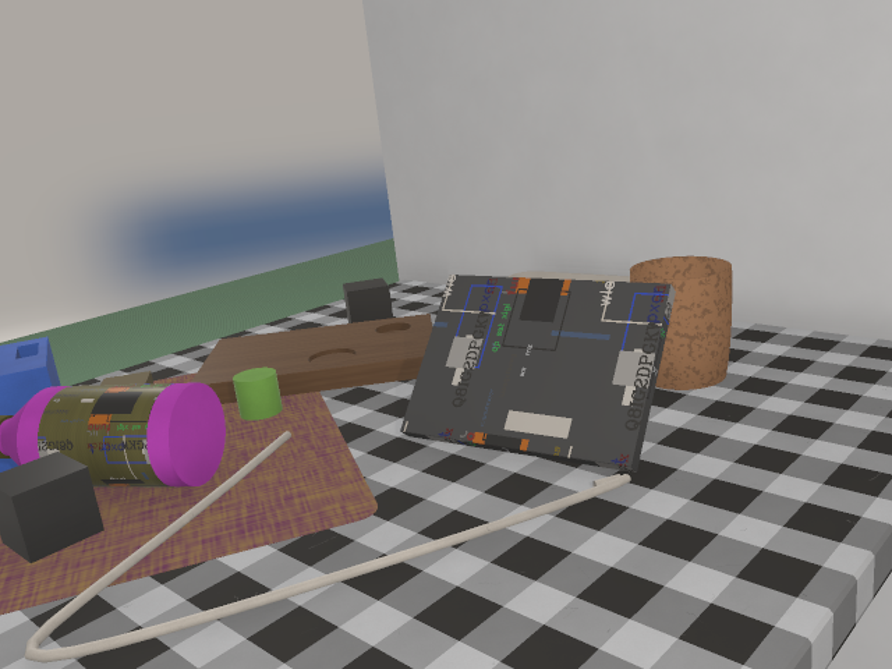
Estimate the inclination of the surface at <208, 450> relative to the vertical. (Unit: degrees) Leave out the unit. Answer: 0
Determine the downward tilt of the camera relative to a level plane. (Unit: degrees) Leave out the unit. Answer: 17
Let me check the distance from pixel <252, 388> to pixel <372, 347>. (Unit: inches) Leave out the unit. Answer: 5.1
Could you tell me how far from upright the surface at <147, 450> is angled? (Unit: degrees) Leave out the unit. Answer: 7
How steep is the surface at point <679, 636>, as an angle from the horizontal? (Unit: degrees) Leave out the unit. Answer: 0
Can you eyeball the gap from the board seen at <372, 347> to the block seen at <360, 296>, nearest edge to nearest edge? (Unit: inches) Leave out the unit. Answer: 1.2
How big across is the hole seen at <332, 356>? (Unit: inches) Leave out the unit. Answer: 1.7
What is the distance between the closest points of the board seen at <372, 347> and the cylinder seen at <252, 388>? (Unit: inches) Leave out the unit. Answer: 0.6
